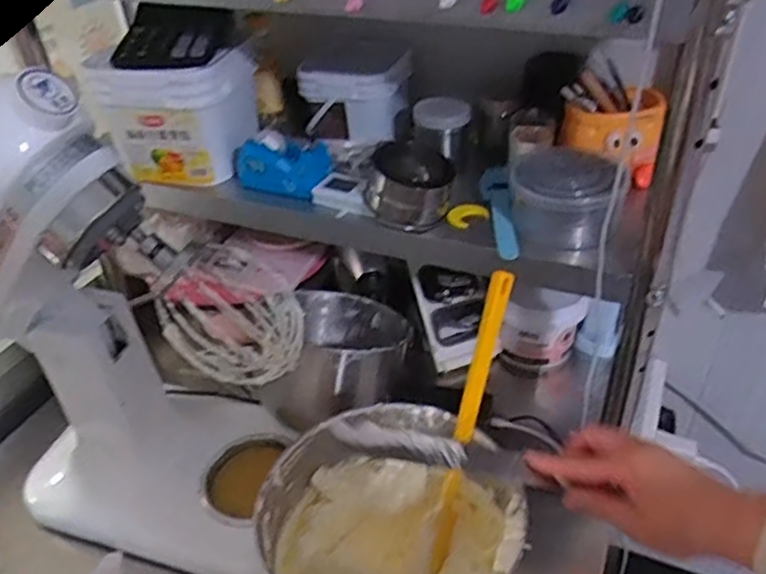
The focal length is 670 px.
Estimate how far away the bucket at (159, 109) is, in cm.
84.4
